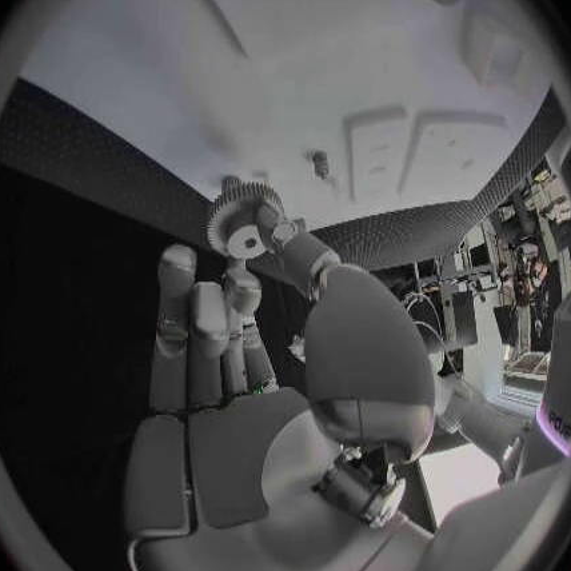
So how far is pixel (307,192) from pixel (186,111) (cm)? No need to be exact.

15 cm.

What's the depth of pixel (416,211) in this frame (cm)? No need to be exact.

25 cm.

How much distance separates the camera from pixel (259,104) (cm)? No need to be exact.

10 cm.

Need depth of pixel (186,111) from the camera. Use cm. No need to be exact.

9 cm.

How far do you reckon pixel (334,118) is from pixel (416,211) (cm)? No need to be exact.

23 cm.

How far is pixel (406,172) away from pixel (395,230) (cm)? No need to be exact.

19 cm.

